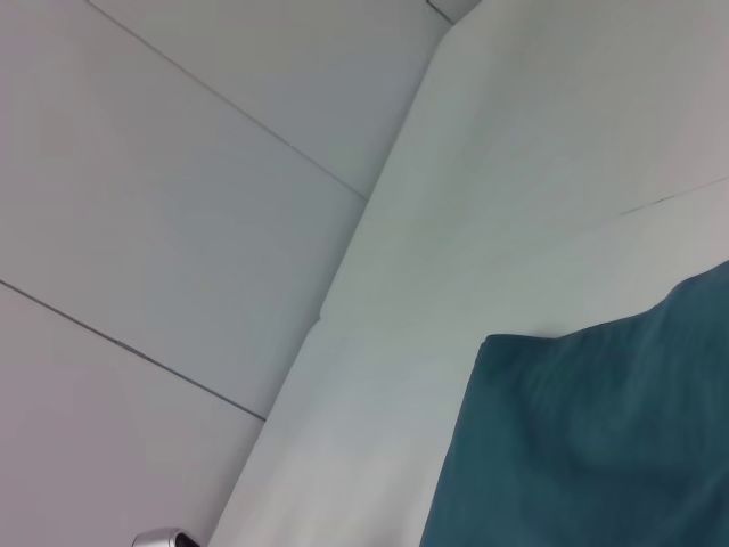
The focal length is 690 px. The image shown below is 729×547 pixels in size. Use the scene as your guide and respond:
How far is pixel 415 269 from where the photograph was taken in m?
0.792

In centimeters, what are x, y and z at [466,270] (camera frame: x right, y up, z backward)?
(9.4, 0.6, -68.3)

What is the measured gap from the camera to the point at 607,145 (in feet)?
1.944

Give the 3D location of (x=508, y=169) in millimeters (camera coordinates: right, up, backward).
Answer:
(144, 113, -728)

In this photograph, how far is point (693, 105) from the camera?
0.523 m

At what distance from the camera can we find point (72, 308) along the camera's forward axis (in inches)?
34.11

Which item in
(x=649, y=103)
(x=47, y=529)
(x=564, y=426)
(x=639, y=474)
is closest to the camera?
(x=639, y=474)

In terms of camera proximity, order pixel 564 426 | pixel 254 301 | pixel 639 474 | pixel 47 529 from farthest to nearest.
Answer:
pixel 254 301 → pixel 47 529 → pixel 564 426 → pixel 639 474

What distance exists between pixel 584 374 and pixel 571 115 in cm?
31.3

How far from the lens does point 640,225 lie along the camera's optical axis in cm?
49.7

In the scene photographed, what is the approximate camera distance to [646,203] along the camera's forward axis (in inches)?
19.92

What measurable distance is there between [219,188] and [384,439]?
0.492 meters

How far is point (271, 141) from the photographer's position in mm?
1029

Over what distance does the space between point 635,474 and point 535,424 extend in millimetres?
98

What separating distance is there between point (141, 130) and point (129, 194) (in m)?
0.092

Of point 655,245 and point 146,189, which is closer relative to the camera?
point 655,245

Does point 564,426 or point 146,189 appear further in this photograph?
point 146,189

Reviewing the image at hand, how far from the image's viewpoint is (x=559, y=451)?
441mm

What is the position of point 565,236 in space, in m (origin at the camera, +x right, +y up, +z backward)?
(0.160, 0.033, -0.569)

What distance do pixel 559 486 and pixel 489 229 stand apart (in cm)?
31.8

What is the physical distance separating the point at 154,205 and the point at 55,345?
21.9cm

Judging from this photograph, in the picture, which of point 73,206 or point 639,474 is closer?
point 639,474

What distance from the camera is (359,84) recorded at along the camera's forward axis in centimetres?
111.6
